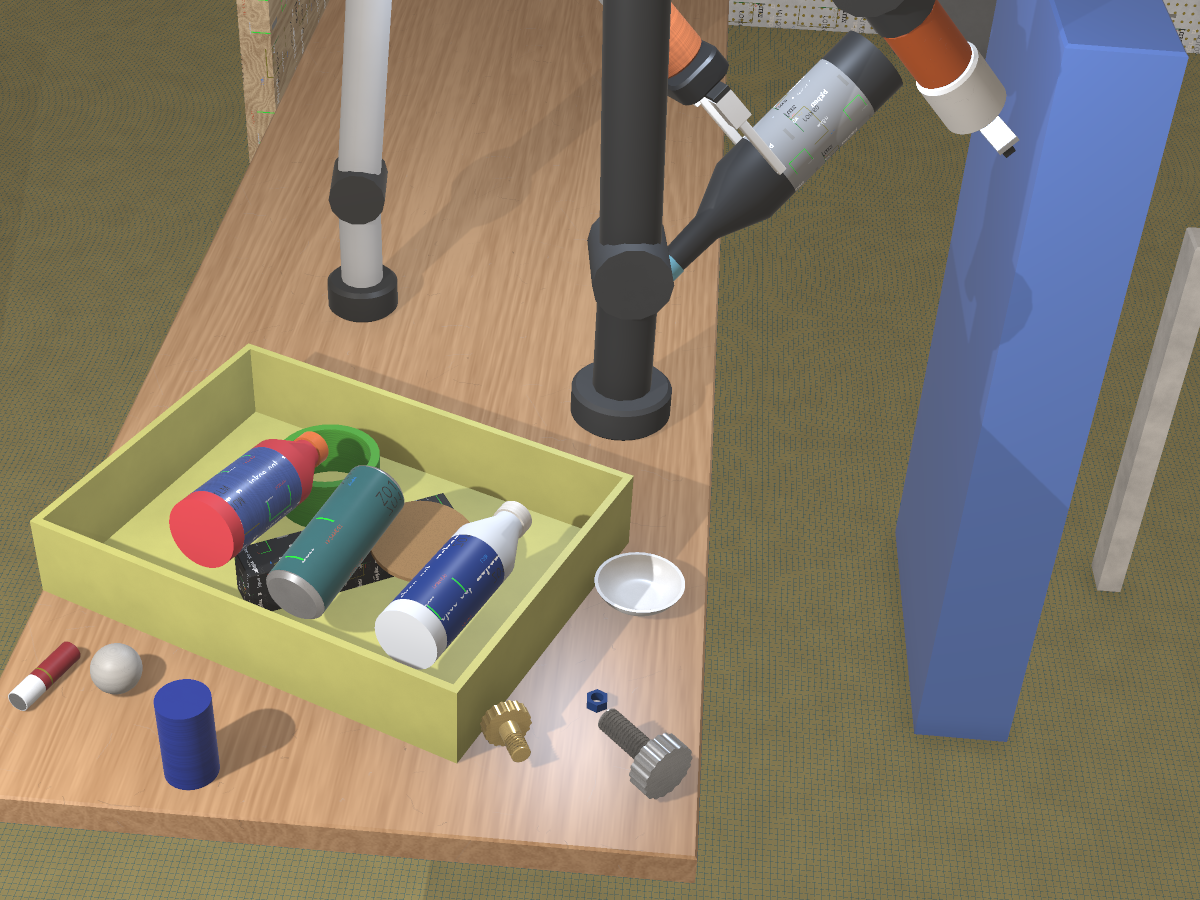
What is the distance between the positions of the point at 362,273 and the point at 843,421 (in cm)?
164.5

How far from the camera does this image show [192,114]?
4150 mm

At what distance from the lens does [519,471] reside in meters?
1.578

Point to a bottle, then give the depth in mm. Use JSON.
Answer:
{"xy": [246, 499], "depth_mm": 1428}

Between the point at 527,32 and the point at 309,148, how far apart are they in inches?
17.16

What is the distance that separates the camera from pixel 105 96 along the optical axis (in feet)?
13.788

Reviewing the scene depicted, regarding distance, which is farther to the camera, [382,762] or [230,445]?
[230,445]

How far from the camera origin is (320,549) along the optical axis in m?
1.401

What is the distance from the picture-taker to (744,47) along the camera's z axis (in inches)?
180.64

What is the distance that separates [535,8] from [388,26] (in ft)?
2.801

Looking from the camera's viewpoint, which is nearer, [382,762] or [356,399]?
[382,762]

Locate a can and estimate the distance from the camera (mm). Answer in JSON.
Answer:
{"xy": [335, 542], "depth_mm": 1410}

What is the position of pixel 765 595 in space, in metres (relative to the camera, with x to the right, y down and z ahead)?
(0.270, 0.237, 2.901)

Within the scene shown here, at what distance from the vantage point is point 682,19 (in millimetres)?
1673

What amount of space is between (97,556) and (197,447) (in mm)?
219

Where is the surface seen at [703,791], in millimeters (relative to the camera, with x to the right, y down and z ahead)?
(149, 491, 2558)

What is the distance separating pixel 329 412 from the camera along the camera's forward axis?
64.96 inches

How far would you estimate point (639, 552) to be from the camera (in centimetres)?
153.3

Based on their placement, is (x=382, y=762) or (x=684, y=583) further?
(x=684, y=583)
